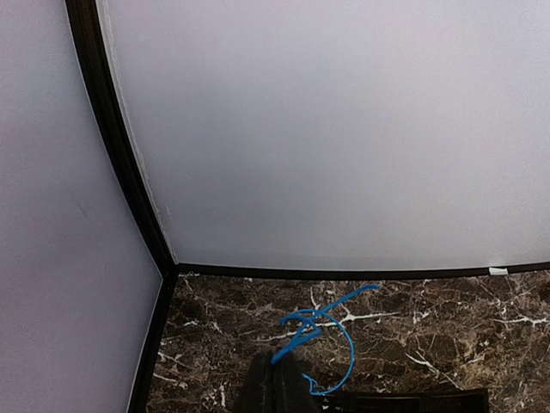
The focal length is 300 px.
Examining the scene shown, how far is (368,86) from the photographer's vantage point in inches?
13.72

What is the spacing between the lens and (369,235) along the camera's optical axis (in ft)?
1.77

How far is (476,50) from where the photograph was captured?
0.939ft

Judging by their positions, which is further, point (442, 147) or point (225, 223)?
point (225, 223)

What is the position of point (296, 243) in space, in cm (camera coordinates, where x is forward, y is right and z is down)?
(56.8, 5.6, 7.0)

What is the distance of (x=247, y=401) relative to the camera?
0.209ft

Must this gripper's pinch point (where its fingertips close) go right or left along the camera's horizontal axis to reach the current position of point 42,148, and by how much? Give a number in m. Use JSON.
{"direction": "left", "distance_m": 0.264}

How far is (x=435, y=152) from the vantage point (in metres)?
0.41

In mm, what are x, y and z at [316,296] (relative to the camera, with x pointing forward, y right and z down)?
(564, 97, 176)

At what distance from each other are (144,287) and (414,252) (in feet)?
1.86

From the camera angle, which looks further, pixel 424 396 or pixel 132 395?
pixel 132 395

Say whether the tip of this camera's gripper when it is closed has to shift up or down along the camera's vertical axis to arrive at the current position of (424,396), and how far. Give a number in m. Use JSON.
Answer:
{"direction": "down", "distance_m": 0.226}

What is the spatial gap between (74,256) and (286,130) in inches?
13.57

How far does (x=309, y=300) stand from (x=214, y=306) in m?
0.19

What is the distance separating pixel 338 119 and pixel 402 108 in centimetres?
9.4

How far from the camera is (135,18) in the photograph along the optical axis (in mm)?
296

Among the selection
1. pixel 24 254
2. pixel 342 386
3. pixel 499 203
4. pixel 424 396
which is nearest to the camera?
pixel 24 254

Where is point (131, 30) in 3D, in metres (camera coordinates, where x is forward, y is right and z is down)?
(0.307, -0.177, -0.229)

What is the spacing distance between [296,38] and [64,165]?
0.33 m

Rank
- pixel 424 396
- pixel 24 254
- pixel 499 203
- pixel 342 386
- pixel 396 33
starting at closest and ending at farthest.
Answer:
pixel 24 254, pixel 396 33, pixel 424 396, pixel 342 386, pixel 499 203

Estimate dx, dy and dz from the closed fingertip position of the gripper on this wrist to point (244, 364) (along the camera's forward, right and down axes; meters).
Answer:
(0.373, -0.043, 0.219)

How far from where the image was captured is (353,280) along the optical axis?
1.932ft

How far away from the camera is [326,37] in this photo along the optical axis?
0.31m

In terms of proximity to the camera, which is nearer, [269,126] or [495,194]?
[269,126]

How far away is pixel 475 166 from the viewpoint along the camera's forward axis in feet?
1.35

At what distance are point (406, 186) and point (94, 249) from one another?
50.4 centimetres

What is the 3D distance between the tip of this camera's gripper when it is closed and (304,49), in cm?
34.1
